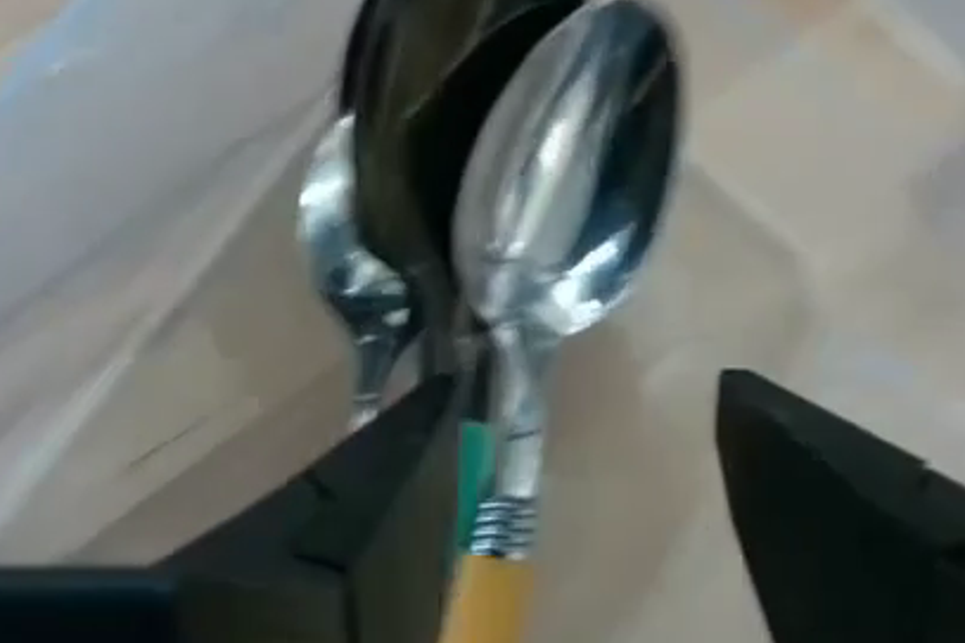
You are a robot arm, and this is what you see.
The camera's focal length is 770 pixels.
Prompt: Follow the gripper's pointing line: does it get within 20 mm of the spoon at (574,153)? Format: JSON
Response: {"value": false}

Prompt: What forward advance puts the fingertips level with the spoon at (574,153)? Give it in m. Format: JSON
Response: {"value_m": 0.016}

